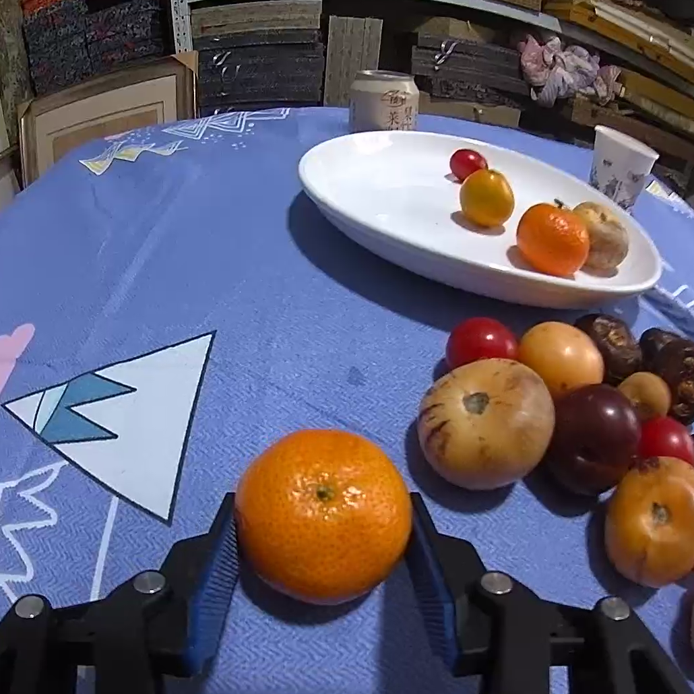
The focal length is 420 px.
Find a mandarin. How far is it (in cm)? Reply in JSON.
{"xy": [324, 514], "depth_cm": 9.1}
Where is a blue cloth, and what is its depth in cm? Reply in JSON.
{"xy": [193, 281], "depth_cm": 21.4}
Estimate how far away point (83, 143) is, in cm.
96.2
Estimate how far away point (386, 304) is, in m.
0.20
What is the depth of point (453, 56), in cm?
88.8
